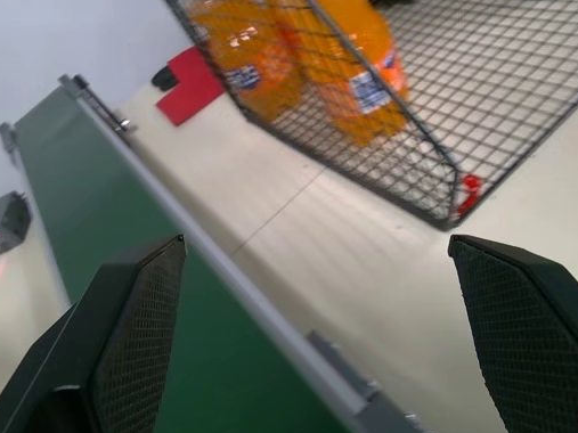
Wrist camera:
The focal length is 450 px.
> For this image, determine the depth of the point at x=543, y=324. Give it in m. A rough figure will do.
Maybe 0.07 m.
> For this image, determine the depth of the point at x=470, y=283. Give it in m. A rough figure will do.
Maybe 0.10 m.
> For this image, determine the depth of the point at x=567, y=135. Give it in m. A rough figure will do.
Maybe 0.28 m.
> For this image, determine the depth of the point at x=355, y=96. Give it in m. A rough figure will do.
Maybe 0.30 m.
> For this image, determine the depth of the point at x=243, y=302. Give it in m. A rough figure will do.
Maybe 0.20 m.
